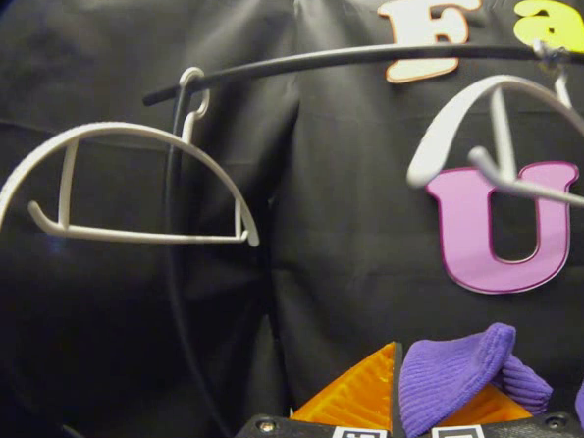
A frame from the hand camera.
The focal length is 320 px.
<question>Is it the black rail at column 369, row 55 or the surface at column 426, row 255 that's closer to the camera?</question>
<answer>The black rail at column 369, row 55</answer>
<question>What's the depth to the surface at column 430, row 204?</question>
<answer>0.544 m</answer>
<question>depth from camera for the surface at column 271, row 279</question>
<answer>0.607 m</answer>
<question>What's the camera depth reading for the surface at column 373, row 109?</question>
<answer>0.610 m</answer>
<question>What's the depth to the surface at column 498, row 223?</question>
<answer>0.487 m</answer>
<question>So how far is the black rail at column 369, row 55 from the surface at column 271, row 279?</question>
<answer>0.487 m</answer>
